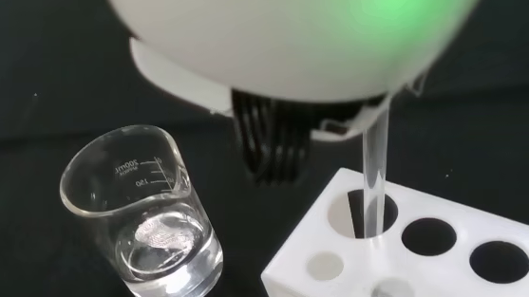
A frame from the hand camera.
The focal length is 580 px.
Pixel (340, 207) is 8.6 cm above the tabletop.
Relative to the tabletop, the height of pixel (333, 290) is 9.0 cm.
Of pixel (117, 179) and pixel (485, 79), pixel (485, 79) is lower.
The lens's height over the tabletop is 29.4 cm.
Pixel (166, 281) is 3.0 cm above the tabletop.
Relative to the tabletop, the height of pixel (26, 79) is 0.0 cm.
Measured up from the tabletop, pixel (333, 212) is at 8.7 cm.
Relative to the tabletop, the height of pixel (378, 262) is 8.9 cm.
